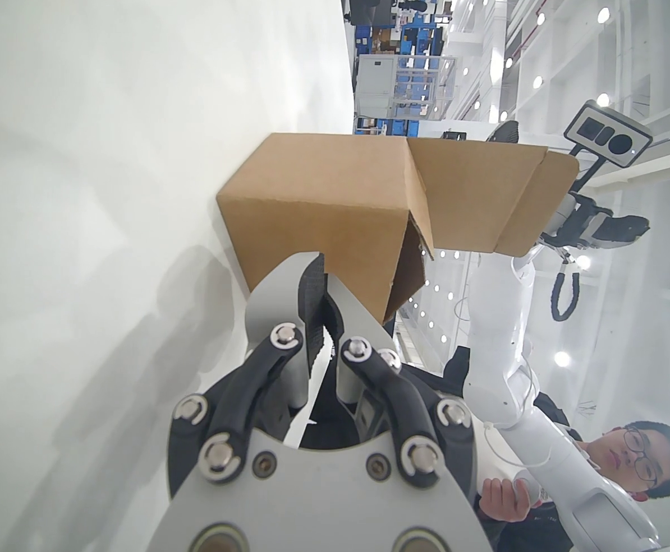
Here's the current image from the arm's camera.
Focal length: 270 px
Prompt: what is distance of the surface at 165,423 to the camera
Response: 9 cm

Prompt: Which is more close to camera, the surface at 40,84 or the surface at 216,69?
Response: the surface at 40,84

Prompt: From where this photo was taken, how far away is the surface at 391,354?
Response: 9 cm

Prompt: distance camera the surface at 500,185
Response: 16 cm

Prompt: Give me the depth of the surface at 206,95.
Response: 10 cm

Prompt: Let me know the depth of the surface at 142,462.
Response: 8 cm

